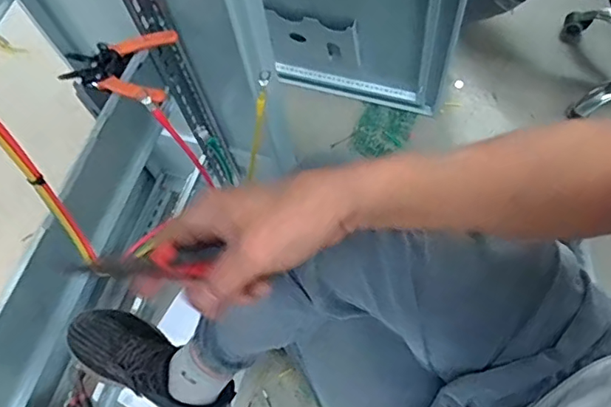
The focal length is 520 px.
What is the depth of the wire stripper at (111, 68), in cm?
69.0
